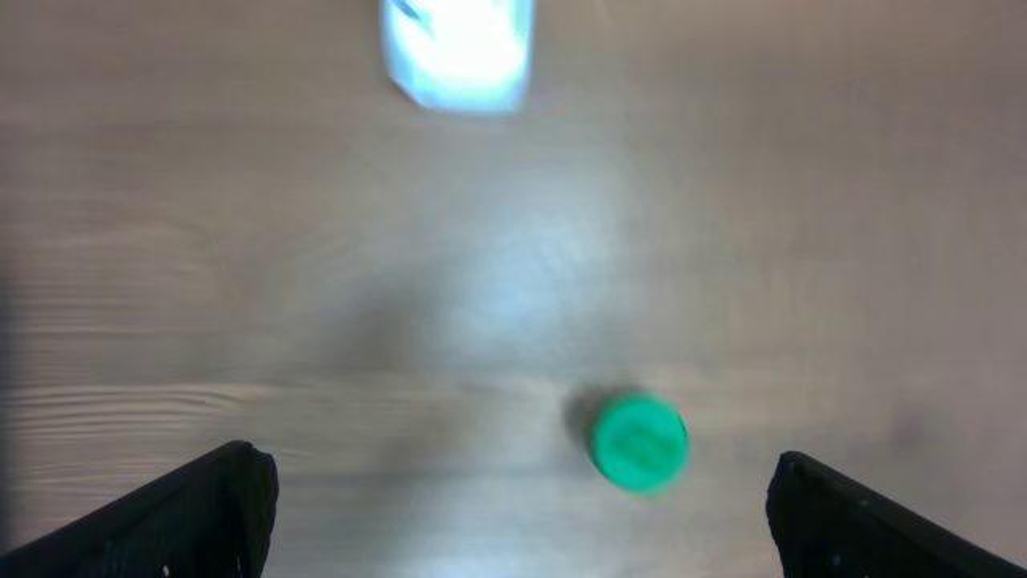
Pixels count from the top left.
What would you say the width of the green cap is?
68 mm
